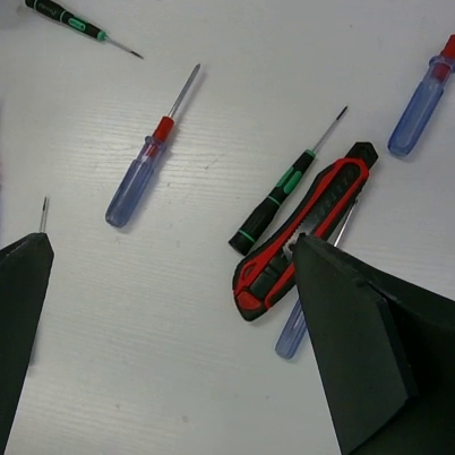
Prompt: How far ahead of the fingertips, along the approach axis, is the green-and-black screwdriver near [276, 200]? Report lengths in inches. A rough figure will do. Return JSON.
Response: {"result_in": 5}

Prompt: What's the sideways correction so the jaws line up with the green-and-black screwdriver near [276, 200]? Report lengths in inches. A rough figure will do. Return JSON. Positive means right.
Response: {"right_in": 3}

